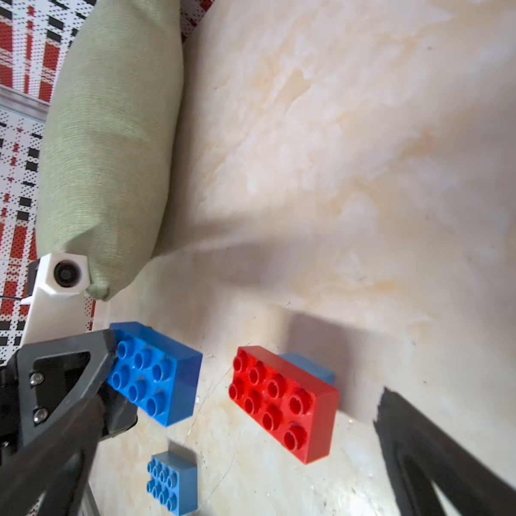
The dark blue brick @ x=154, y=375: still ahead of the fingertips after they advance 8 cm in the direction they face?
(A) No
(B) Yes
A
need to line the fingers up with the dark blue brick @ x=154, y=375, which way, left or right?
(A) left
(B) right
A
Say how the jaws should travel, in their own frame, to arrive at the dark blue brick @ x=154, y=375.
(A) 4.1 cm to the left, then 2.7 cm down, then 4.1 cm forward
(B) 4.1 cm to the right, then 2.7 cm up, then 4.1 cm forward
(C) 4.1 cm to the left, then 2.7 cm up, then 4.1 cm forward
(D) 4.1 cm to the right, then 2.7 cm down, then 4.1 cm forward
A
